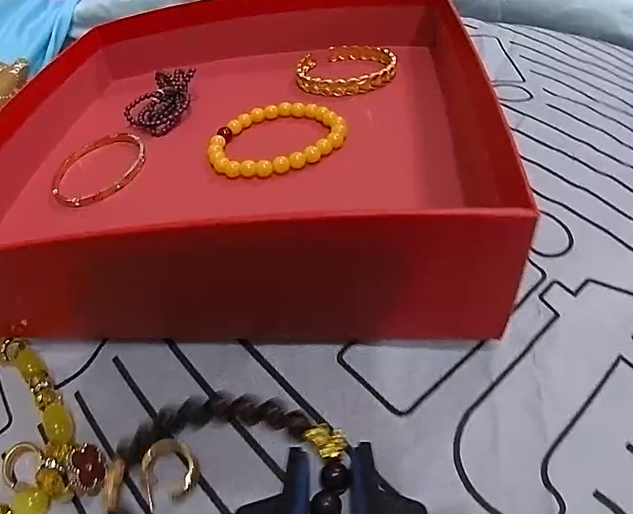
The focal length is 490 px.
<question>Need to know if the spot at pixel (x=17, y=221) is further from the camera than the spot at pixel (x=218, y=403). True or false?</question>
<answer>True.</answer>
<question>Is the spot at pixel (x=162, y=109) nearer than 560 mm to the camera or not? True or false?</question>
<answer>True.</answer>
<question>Looking at this photo, what's the depth of the spot at pixel (x=228, y=64)? Report lengths in mm. Just the number.</question>
<answer>311</answer>
